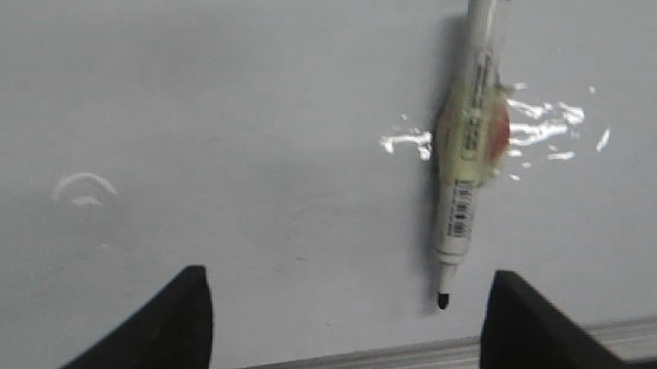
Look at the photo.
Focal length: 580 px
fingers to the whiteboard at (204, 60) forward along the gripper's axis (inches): 5.7
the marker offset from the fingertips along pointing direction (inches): 4.5
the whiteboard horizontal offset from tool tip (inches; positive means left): 2.3
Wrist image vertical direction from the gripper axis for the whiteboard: up
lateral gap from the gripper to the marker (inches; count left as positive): -1.9
